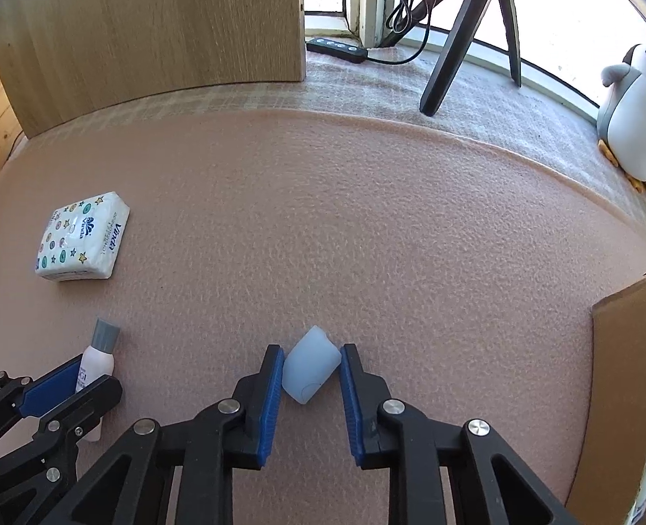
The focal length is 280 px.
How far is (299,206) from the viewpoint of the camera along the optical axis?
16.0cm

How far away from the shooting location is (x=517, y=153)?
18.1 centimetres

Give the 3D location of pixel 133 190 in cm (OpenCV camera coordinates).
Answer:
(-14.2, -5.7, 17.4)

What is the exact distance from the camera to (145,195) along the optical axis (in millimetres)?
171

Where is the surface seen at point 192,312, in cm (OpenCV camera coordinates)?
(-6.8, 2.6, 13.6)

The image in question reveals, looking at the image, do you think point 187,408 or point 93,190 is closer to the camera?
point 187,408

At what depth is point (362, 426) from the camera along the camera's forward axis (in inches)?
2.78

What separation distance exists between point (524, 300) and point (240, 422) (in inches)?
6.22

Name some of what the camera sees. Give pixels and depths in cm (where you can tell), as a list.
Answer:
- tissue pack (82, 237): 12.6 cm
- pale blue-white translucent rounded block (310, 369): 11.4 cm
- brown cardboard box (624, 397)
- lotion bottle (96, 361): 10.6 cm

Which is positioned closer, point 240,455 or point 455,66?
point 240,455

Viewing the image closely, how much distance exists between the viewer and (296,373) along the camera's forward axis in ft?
0.375

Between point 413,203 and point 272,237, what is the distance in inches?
3.31

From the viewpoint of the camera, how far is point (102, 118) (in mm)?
234

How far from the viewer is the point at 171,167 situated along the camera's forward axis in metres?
0.180

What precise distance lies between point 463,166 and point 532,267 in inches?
3.28

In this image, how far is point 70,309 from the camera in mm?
137

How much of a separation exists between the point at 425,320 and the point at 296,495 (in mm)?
107

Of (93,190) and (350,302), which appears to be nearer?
(350,302)
